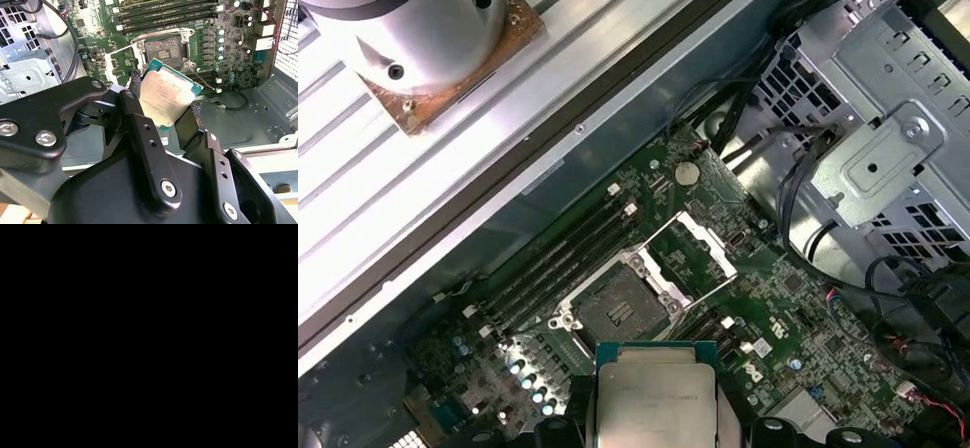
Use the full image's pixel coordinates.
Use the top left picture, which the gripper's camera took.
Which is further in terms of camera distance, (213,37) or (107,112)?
(213,37)

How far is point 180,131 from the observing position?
0.15m

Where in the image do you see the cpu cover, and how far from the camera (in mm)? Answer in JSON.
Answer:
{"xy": [138, 53], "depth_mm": 303}

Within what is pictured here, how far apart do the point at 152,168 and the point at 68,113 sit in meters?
0.04

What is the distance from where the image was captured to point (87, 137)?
1.040 ft

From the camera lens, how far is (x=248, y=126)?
0.879 ft

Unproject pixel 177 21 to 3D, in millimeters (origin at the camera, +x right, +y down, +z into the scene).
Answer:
(45, -136, 279)

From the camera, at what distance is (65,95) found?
8.3 cm

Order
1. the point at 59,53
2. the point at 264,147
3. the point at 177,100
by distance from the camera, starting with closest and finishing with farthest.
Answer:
the point at 177,100, the point at 264,147, the point at 59,53

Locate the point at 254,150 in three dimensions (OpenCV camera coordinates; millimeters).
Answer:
(132, 49, 228)

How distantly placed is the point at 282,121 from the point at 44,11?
38.1 cm

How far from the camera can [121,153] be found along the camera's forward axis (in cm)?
7.6

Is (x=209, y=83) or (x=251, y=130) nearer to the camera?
(x=251, y=130)

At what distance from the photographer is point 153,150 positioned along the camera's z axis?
0.07m

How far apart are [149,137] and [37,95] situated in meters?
0.05

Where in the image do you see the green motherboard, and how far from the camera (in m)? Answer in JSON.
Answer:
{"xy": [223, 52], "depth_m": 0.306}

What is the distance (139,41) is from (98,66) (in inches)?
3.39

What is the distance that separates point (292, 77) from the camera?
9.53 inches

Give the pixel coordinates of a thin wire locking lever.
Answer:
(205, 81)

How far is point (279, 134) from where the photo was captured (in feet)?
0.75
